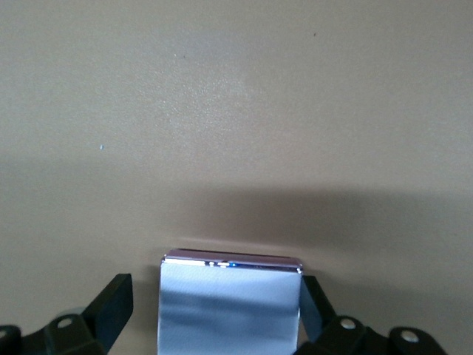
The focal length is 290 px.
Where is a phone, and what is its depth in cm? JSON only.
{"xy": [229, 303], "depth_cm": 14.8}
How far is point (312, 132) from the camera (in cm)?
15.3
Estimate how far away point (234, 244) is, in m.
0.16
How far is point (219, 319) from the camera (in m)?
0.15
